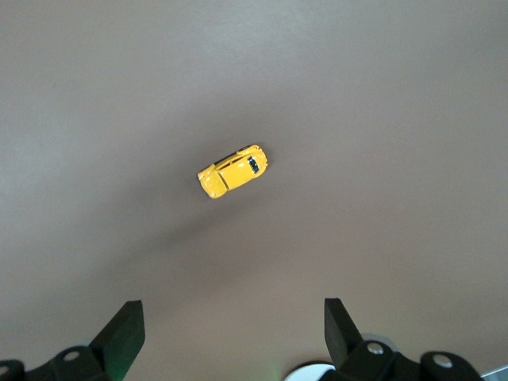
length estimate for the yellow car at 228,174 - 11 cm.
